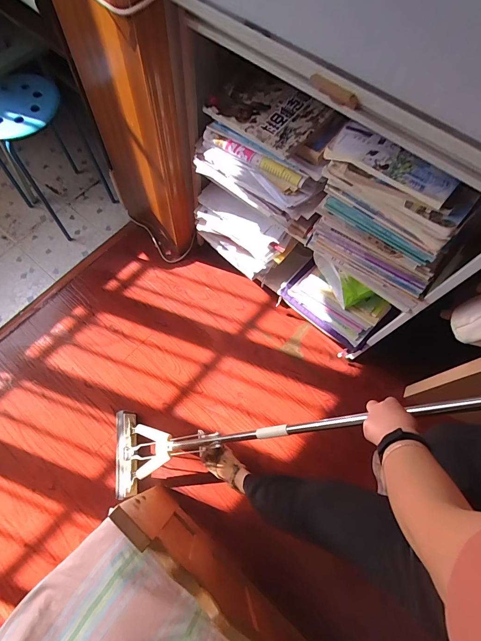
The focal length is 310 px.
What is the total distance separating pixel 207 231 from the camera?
1.223 m

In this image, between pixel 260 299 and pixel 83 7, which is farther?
pixel 260 299

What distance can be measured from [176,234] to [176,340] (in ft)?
1.487

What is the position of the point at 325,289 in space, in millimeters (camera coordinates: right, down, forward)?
(287, -95, 1121)

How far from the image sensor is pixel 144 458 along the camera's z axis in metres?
0.985

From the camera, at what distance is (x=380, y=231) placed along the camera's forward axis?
2.499 ft

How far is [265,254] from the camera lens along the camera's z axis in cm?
111.9

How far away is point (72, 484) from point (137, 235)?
1085 millimetres

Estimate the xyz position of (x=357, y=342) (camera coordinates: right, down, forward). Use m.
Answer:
(0.397, 0.086, 1.103)

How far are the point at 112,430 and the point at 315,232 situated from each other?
3.104ft

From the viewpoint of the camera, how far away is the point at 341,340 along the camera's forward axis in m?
1.134

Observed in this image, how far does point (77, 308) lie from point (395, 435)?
1263 millimetres

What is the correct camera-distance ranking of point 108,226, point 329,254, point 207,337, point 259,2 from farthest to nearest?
1. point 108,226
2. point 207,337
3. point 329,254
4. point 259,2

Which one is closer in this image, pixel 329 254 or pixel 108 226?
pixel 329 254

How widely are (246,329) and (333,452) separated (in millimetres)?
567

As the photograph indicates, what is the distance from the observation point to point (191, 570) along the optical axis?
588mm

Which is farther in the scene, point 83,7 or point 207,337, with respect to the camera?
point 207,337

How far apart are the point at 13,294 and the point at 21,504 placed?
2.867 feet

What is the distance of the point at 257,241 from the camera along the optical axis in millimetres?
1128

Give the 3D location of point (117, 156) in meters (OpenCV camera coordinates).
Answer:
(-0.457, -0.594, 1.193)

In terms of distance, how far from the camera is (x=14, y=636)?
19.87 inches

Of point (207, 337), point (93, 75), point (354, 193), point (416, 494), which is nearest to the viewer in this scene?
point (416, 494)

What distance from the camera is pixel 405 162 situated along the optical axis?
0.695 metres
